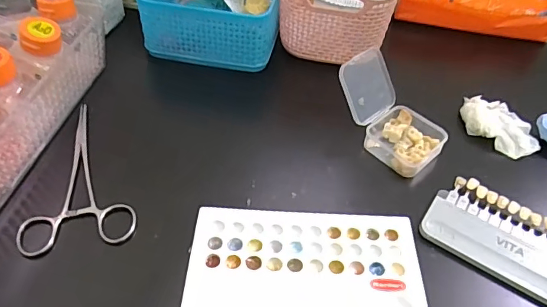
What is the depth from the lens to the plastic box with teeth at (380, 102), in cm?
38.3
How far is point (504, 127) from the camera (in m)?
0.400
